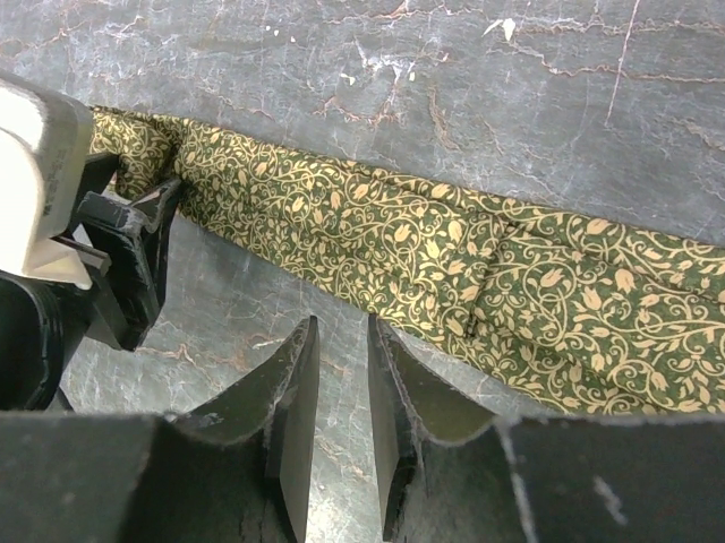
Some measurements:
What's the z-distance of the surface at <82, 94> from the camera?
around 14.1 inches
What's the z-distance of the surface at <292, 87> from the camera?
around 9.7 inches
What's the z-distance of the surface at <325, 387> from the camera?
around 9.0 inches
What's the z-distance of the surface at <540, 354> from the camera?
around 6.9 inches
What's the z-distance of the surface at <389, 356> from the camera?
around 4.3 inches
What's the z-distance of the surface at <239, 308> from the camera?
around 10.3 inches
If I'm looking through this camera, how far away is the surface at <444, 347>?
around 7.7 inches
